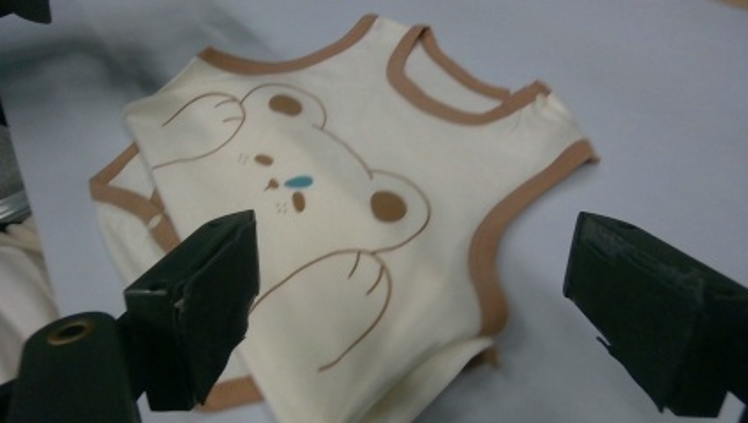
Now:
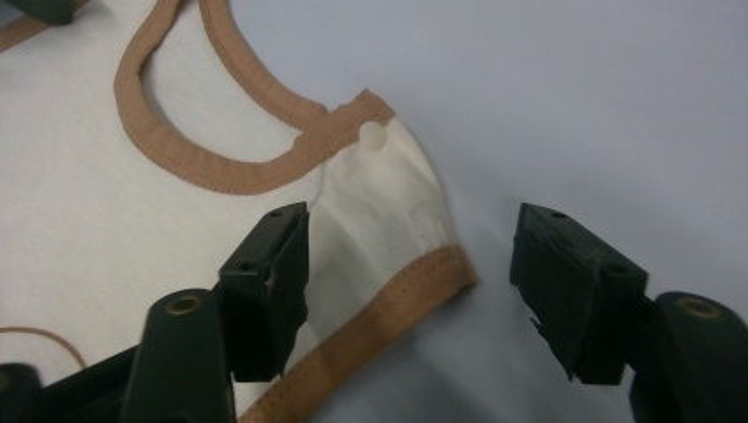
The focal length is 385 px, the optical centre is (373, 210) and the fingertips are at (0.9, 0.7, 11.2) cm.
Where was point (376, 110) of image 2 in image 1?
[544, 89]
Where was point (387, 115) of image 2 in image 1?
[548, 91]
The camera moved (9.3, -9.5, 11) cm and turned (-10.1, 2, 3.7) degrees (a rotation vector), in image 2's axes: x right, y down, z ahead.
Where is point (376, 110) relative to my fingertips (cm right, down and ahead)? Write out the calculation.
Same point in image 1: (544, 89)
Lens distortion: small
Without the rotation = (544, 89) rotated by (10.1, -2, -3.7) degrees = (530, 0)
Parallax in x = 530 - 376 = 154 px
Pixels from centre = 530 - 373 = 157 px
Depth = (focal length * move right - pixels from centre * move ahead) / parallax = (385 * 9.3 - 157 * 11) / 154 = (3580.5 - 1727) / 154 = 1853.5 / 154 = 12.0 cm
Right of the camera = (x - centre x) * depth / focal length = (376 - 373) * 12.0 / 385 = 0.1 cm
Down from the camera = (y - centre y) * depth / focal length = (110 - 210) * 12.0 / 385 = -3.1 cm
From the fingertips = (right, down, depth) - fingertips = (0.1, -3.1, 12.0) - (0.9, 0.7, 11.2) = (-0.8, -3.8, 0.8) cm
Would closing now pinch that exact spot? no
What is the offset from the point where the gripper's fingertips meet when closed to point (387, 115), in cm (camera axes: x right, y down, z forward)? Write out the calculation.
Same point in image 1: (548, 91)
Lens distortion: small
Without the rotation = (548, 91) rotated by (10.1, -2, -3.7) degrees = (534, 2)
Parallax in x = 534 - 387 = 147 px
Pixels from centre = 534 - 373 = 161 px
Depth = (focal length * move right - pixels from centre * move ahead) / parallax = (385 * 9.3 - 161 * 11) / 147 = (3580.5 - 1771) / 147 = 1809.5 / 147 = 12.3 cm
Right of the camera = (x - centre x) * depth / focal length = (387 - 373) * 12.3 / 385 = 0.4 cm
Down from the camera = (y - centre y) * depth / focal length = (115 - 210) * 12.3 / 385 = -3.0 cm
From the fingertips = (right, down, depth) - fingertips = (0.4, -3.0, 12.3) - (0.9, 0.7, 11.2) = (-0.5, -3.7, 1.1) cm
Would closing now pinch that exact spot? no
